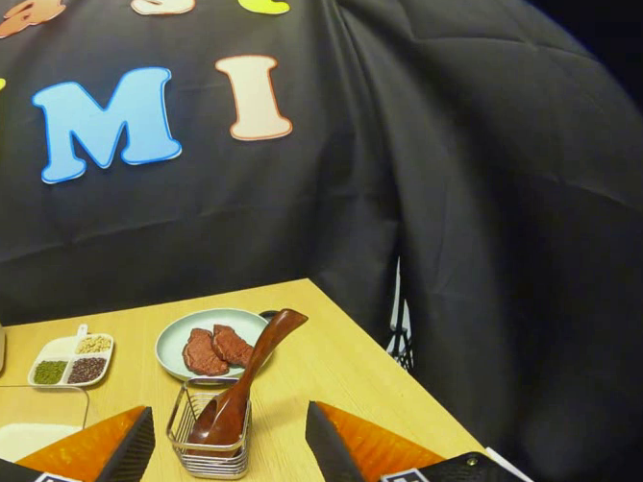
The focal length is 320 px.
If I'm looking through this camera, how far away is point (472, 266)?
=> 70.2 centimeters
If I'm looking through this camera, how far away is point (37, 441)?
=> 17.5 centimeters
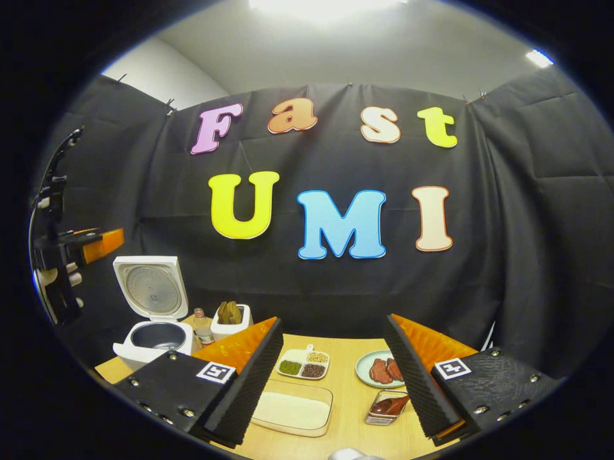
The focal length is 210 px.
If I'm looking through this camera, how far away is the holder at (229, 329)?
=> 51.7 centimeters
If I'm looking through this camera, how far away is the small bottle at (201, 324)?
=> 52.2 centimeters
